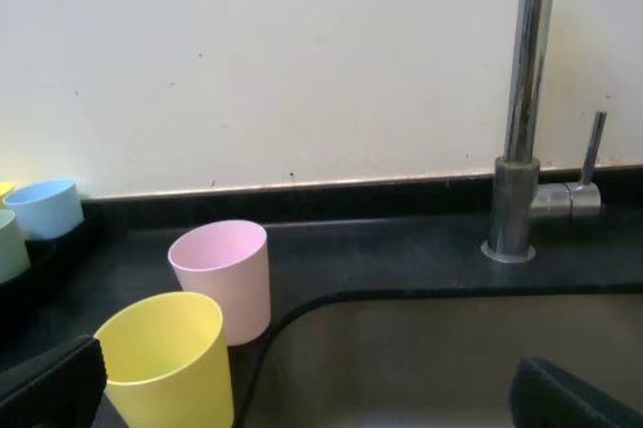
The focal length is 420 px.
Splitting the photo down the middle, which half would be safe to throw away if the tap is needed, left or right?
left
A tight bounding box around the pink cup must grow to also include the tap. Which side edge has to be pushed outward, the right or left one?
right
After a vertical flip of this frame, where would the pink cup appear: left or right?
left
